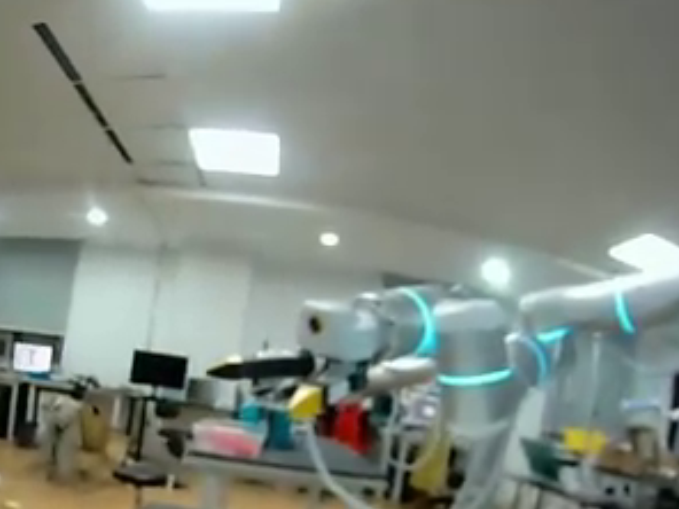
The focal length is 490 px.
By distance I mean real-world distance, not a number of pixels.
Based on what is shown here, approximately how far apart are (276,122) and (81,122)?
1.313 m

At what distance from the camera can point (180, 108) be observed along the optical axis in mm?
2896

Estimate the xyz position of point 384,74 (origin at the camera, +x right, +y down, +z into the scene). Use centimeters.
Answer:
(28.9, -98.1, 252.6)

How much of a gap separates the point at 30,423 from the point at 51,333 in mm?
1000

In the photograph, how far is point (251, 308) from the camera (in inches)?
192.33

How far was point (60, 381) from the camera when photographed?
12.914 feet

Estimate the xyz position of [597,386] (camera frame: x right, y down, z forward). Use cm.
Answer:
(280.3, 112.6, 452.1)

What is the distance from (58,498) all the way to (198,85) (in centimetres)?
284.8

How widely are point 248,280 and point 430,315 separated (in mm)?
4453

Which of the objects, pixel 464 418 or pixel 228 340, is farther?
pixel 228 340

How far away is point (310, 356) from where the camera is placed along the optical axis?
23.54 inches

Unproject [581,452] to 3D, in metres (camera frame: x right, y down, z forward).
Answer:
(2.529, 1.697, 4.152)

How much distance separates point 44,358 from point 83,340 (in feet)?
1.535

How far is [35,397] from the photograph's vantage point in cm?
401.5

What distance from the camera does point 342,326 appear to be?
58.2cm

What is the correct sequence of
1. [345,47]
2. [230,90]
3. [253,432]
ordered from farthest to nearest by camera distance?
1. [230,90]
2. [345,47]
3. [253,432]

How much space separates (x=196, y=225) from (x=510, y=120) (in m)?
3.102

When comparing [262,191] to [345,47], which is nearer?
[345,47]

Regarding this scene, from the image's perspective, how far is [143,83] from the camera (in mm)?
2608

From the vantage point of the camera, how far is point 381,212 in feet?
14.039

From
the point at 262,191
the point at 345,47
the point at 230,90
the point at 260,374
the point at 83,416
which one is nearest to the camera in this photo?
the point at 260,374

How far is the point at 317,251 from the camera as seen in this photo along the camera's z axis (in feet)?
16.916

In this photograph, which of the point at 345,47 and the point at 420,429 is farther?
the point at 420,429
